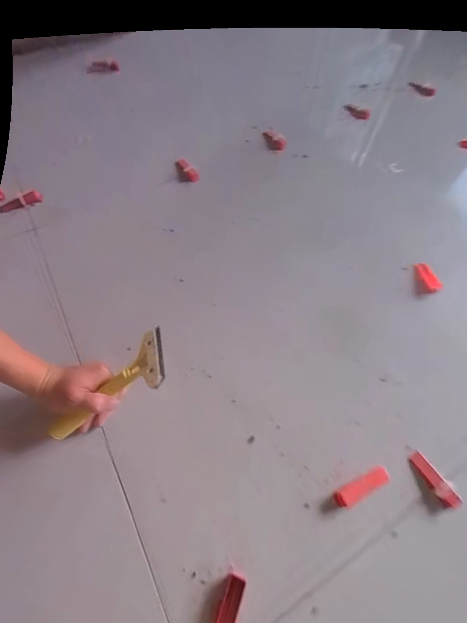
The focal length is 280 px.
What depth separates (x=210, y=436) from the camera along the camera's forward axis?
16.77 inches

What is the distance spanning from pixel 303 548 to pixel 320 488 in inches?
2.89

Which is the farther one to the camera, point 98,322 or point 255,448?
point 98,322

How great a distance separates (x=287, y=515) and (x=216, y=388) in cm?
19.6

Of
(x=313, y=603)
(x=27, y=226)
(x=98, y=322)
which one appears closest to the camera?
(x=313, y=603)

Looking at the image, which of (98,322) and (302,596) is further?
(98,322)

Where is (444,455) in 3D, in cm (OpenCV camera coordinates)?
(31.3, 21.3, 42.1)

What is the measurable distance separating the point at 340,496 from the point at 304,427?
0.314 ft

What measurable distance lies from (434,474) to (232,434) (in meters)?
0.293

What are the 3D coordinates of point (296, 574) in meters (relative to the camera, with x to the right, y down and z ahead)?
(0.080, 0.332, 0.359)

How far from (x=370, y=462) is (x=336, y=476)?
2.13 inches

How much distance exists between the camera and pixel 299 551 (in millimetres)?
369

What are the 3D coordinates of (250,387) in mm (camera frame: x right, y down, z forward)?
(27, 123, 458)

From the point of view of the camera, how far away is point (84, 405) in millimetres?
369

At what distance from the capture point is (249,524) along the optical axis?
0.391 m

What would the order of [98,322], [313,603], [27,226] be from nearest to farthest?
[313,603] < [27,226] < [98,322]

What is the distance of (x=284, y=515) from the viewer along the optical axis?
0.388m

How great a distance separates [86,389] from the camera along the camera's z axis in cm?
38.1

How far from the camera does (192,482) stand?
415 mm

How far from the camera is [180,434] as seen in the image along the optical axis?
1.402ft

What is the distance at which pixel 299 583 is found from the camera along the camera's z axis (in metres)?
0.354

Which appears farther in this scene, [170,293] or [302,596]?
[170,293]

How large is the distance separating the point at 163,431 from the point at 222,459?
0.319ft
